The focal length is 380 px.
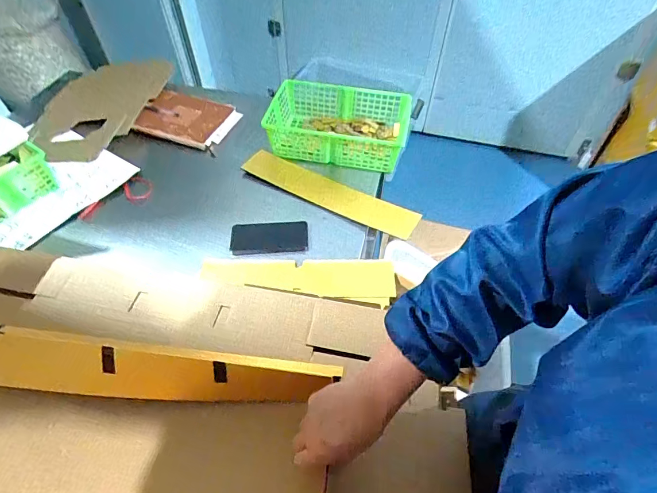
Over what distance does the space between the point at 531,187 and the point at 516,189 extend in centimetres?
7.4

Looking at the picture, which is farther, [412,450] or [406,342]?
[412,450]

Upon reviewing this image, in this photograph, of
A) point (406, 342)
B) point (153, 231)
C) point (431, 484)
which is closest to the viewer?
point (406, 342)

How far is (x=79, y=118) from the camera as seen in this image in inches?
37.88

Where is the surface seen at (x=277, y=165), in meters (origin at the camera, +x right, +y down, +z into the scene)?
(-0.118, -0.187, 0.883)

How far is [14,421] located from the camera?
49.6 cm

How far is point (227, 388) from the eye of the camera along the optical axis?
493 millimetres

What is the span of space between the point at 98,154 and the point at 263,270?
0.551m

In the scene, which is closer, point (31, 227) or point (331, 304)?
point (331, 304)

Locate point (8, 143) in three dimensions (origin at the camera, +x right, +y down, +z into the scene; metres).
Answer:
(-0.666, -0.214, 0.793)

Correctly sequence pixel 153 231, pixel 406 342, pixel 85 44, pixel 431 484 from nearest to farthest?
pixel 406 342 < pixel 431 484 < pixel 153 231 < pixel 85 44

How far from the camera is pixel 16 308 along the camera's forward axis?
0.603 m

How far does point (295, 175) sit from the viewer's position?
883 mm

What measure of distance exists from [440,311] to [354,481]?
0.823ft

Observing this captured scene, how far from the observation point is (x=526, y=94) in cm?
171.7

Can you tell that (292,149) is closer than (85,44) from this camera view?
Yes

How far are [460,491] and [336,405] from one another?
0.210 meters

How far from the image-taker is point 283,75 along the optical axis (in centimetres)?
235.1

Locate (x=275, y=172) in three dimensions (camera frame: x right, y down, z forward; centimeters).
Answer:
(-12.1, -17.2, 88.0)

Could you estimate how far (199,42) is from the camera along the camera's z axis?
2.172 meters

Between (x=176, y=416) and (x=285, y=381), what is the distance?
0.513ft

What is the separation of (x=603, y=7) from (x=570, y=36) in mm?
127

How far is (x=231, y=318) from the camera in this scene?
598 millimetres
